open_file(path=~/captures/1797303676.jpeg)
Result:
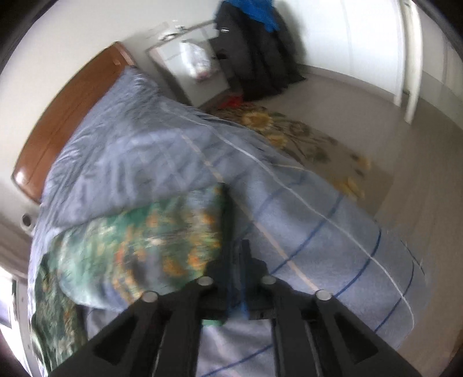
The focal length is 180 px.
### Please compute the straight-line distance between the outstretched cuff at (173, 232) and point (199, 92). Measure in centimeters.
150.7 cm

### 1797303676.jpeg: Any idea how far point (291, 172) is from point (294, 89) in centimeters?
152.2 cm

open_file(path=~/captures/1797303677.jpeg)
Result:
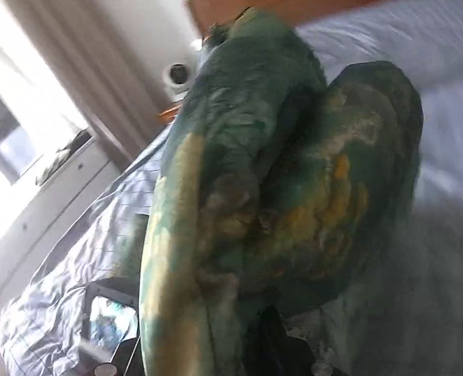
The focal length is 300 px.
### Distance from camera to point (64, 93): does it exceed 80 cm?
Yep

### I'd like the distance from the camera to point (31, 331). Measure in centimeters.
54.4 cm

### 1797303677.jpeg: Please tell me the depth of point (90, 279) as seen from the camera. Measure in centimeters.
60.3 cm

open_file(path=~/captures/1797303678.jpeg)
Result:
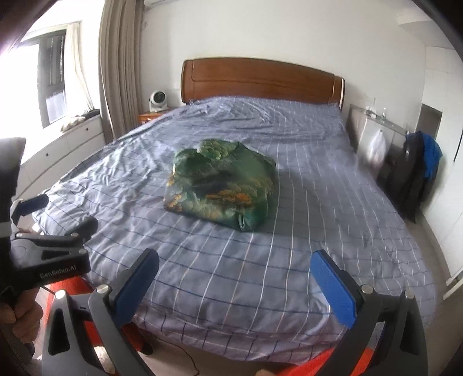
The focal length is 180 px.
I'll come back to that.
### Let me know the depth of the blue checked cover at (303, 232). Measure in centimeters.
44.5 cm

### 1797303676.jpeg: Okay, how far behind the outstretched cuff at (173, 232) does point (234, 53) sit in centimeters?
80.7 cm

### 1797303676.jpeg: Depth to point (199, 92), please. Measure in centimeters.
134.4 cm

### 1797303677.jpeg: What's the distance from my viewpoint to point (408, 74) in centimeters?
71.8 cm

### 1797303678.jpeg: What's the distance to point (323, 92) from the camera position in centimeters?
148.0 cm

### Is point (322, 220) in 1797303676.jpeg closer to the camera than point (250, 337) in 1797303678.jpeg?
Yep

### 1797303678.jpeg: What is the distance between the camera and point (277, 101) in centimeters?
155.7 cm

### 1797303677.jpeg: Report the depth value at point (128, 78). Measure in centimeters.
220.9 cm

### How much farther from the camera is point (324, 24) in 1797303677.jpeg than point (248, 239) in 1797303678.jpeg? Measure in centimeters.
81.5 cm

